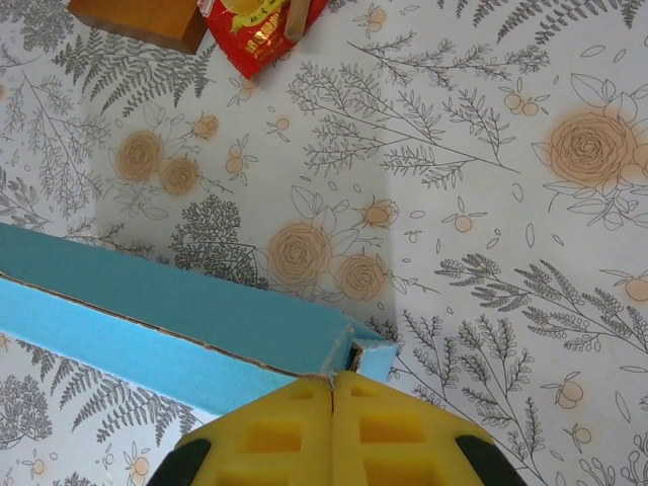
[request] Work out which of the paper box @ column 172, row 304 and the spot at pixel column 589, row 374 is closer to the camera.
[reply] The paper box @ column 172, row 304
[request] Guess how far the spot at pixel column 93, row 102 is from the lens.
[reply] Around 31.1 cm
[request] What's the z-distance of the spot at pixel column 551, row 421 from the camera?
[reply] Around 19.4 cm
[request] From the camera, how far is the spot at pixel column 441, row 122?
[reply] Around 23.6 cm
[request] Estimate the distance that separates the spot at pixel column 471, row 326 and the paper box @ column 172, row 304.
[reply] Around 16.0 cm
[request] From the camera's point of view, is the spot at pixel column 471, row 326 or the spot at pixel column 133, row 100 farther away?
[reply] The spot at pixel column 133, row 100
